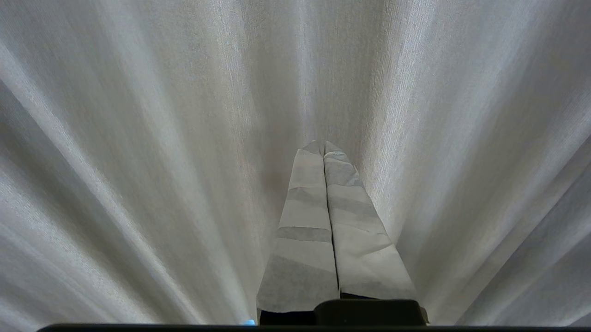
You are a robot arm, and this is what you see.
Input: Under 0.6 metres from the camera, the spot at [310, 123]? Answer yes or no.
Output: yes
